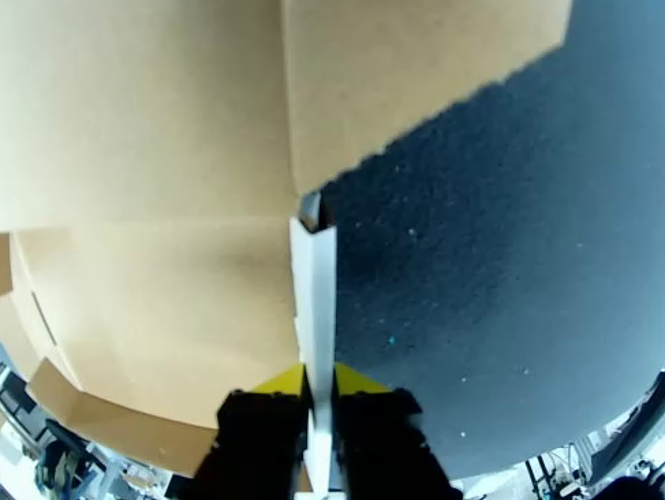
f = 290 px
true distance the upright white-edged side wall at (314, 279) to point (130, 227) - 8.1 cm
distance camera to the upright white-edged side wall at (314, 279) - 6.7 cm
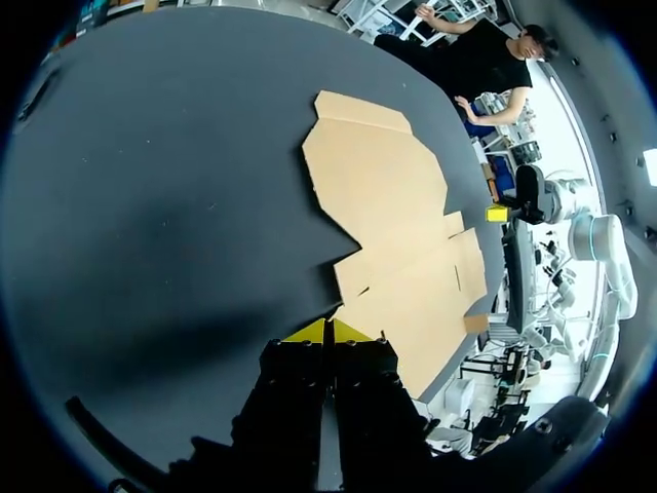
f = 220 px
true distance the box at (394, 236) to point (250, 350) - 17.8 cm
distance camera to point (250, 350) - 13.0 cm
